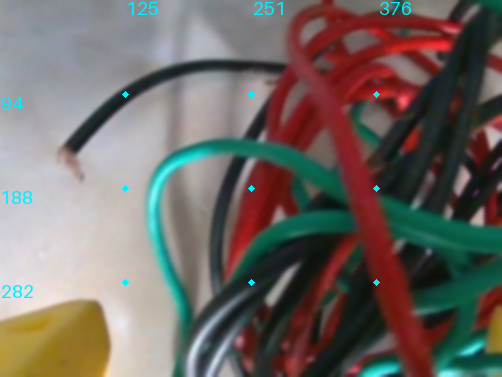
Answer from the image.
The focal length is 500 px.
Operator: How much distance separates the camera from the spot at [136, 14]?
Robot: 12.5 cm
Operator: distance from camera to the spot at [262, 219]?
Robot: 9.0 cm
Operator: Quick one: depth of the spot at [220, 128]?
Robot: 12.8 cm
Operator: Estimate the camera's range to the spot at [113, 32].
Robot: 12.3 cm
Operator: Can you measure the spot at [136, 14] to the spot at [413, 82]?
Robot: 8.0 cm
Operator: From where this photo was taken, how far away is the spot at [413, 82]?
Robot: 14.4 cm
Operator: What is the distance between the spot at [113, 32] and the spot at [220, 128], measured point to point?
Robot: 3.5 cm
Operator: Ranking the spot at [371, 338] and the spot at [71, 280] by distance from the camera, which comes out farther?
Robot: the spot at [71, 280]
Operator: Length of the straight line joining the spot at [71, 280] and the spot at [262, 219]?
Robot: 5.1 cm
